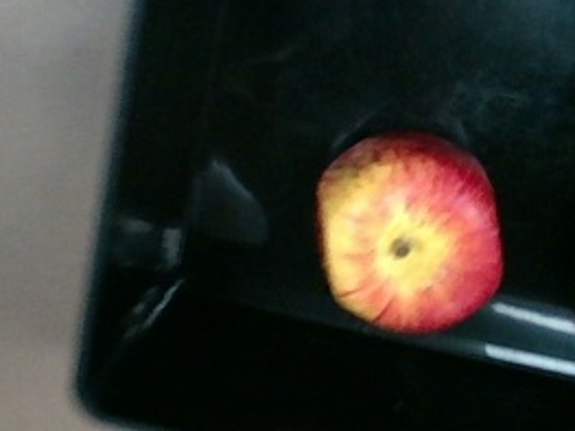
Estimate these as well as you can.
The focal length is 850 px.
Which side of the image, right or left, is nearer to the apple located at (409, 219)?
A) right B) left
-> A) right
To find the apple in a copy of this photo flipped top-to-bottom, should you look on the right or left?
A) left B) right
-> B) right
